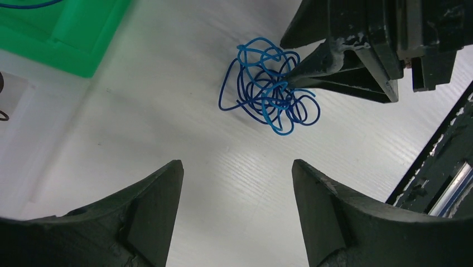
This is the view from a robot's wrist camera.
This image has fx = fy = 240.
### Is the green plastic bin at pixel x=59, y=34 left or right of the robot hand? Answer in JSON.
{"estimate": "left"}

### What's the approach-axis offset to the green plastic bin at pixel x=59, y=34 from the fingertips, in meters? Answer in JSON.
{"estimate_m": 0.047}

